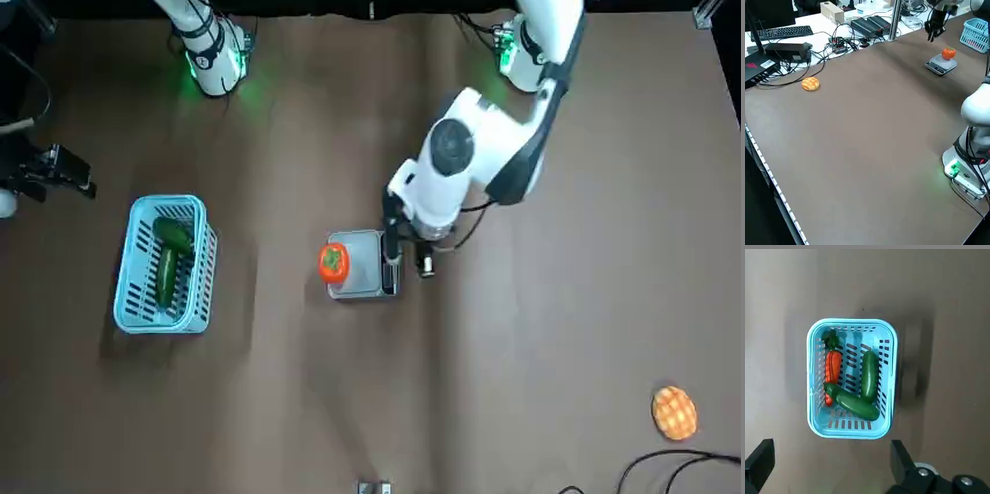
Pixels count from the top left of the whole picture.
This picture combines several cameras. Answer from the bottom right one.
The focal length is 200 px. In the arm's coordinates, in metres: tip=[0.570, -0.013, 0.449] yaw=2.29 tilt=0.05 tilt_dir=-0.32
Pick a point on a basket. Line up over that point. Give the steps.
Basket: at (814, 418)
Spot straight below the gripper: (848, 369)
Gap right in the image ≈ -0.078 m
Gap up in the image ≈ -0.098 m
Image right, in the arm's axes = (cos(yaw), sin(yaw)) = (cos(2.29), sin(2.29)) = (-0.659, 0.752)
Image up, in the arm's axes = (-sin(yaw), cos(yaw)) = (-0.752, -0.659)
Move = gap right × image right + gap up × image up = -0.078 × (-0.659, 0.752) + (-0.098) × (-0.752, -0.659) = (0.125, 0.006) m
Target = tip + move = (0.570, -0.013) + (0.125, 0.006) = (0.695, -0.007) m
Distance to move = √(0.125² + 0.006²) = 0.125 m
Already lined up (within 0.02 m)? 0.125 ≥ 0.02, so no
